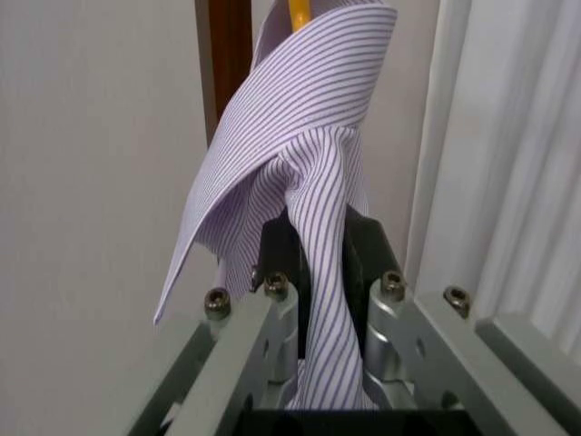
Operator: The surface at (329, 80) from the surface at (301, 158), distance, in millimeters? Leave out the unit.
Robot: 26
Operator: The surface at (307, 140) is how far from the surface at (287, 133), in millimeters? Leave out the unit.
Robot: 9
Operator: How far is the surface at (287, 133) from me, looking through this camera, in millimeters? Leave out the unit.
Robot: 122
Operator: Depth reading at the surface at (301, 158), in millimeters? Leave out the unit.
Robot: 120
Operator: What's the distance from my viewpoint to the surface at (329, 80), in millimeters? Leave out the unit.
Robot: 120
